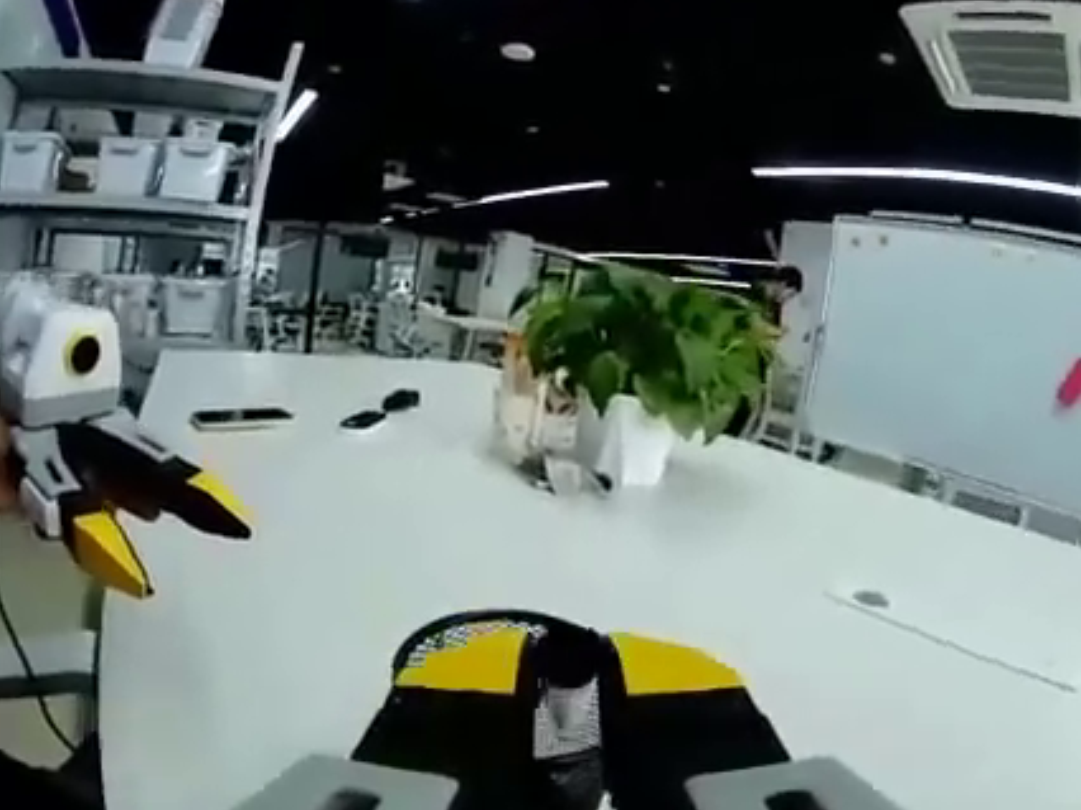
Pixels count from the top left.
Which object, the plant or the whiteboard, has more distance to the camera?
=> The whiteboard
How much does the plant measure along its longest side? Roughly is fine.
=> 36 centimeters
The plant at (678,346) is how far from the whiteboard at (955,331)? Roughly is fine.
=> 90 centimeters
